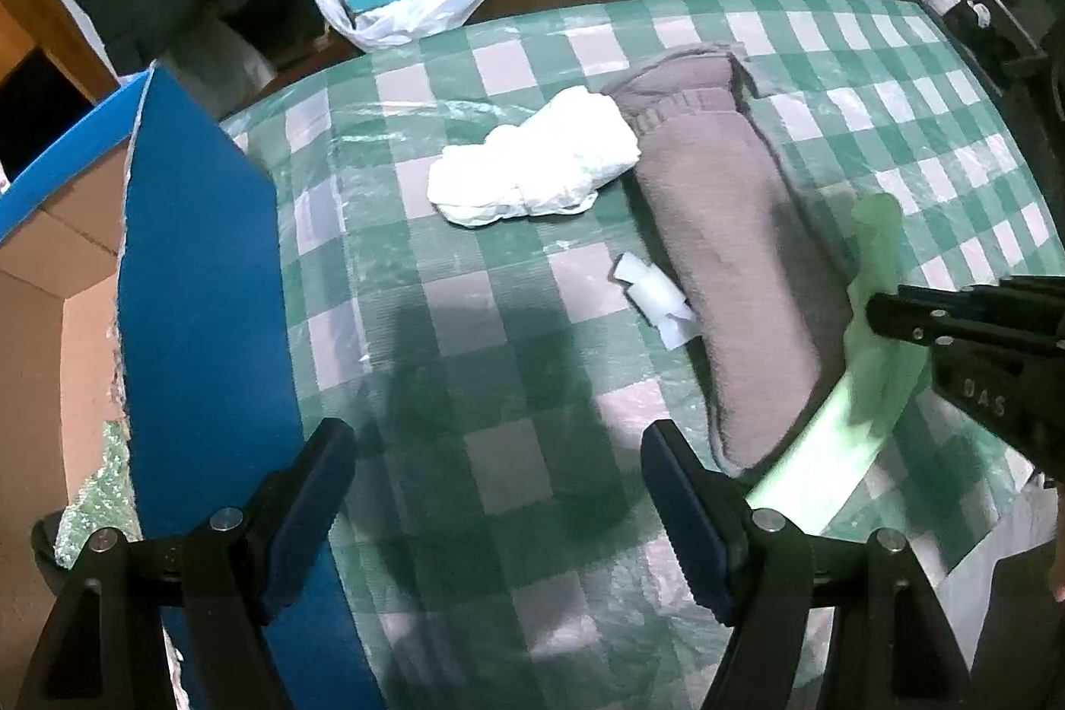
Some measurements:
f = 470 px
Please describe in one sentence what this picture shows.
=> A gripper is positioned over a table with a green and white checked cover, on which lie a folded grey-brown fabric item, a crumpled white item, a small pale scrap and a light green strip, with an open blue cardboard box to the left.
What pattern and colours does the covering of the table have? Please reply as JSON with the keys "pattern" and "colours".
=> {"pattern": "checked", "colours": ["green", "white"]}
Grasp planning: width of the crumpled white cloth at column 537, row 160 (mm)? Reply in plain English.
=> Looks like 44 millimetres.
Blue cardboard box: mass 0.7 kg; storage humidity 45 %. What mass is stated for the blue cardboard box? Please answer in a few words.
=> 0.7 kg
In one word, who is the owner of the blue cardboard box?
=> Unknown
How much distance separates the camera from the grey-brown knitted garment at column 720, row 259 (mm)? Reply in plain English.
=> 173 millimetres or so.
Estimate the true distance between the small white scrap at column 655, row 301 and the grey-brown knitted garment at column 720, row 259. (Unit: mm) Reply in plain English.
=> approx 37 millimetres
